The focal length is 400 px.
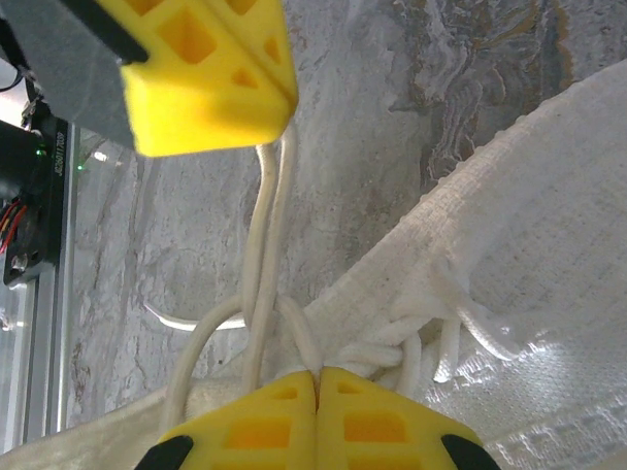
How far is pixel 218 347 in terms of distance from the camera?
195 mm

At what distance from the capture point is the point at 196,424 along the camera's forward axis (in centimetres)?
6.8

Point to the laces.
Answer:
[266, 229]

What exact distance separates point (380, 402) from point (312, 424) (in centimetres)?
1.4

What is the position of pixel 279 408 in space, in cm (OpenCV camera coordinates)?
(-0.6, 3.1, 7.2)

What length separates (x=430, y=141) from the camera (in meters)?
0.161

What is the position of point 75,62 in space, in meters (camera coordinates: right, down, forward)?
(-0.051, -0.037, 0.086)

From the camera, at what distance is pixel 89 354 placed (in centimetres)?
25.5

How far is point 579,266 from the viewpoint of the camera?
0.101 m

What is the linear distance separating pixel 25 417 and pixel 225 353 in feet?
0.649

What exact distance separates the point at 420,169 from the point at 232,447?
12.6 centimetres

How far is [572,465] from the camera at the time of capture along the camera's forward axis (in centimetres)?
9.1

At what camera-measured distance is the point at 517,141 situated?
0.107 metres

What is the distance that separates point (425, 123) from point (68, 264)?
10.80 inches

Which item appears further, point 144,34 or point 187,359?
point 187,359

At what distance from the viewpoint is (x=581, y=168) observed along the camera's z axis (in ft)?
0.347

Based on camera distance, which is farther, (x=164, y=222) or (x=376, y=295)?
(x=164, y=222)

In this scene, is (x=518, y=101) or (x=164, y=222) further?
(x=164, y=222)
